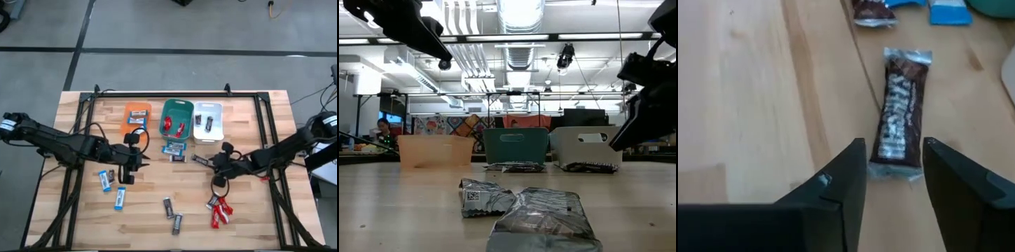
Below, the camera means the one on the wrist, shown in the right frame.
Prompt: By how much should the gripper move forward to bring its tips level with the dark-wrapped candy at <898, 117>?
Response: Approximately 1.5 in.

